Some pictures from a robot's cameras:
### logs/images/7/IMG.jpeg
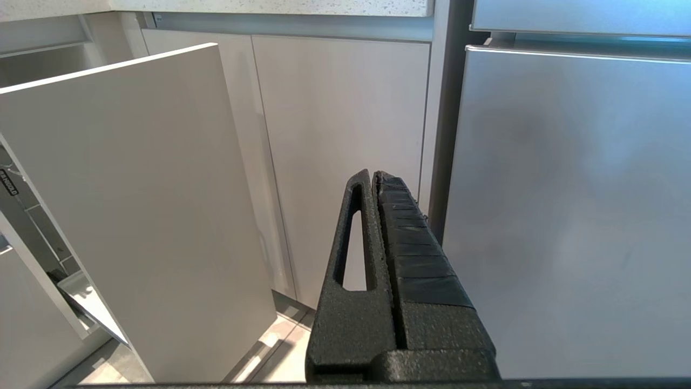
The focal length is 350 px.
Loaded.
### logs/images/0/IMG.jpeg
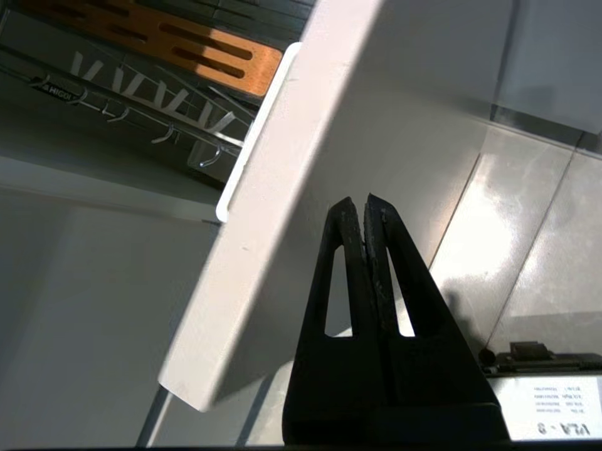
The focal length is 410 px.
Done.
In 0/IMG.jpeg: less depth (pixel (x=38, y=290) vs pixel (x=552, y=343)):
Pixel (x=38, y=290).
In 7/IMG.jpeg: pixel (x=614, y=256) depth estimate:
374 mm.
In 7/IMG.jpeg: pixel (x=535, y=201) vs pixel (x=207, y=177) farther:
Pixel (x=207, y=177).
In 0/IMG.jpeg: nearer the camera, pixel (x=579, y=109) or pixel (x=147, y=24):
Pixel (x=147, y=24).
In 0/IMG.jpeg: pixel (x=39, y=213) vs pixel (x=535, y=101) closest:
Pixel (x=39, y=213).
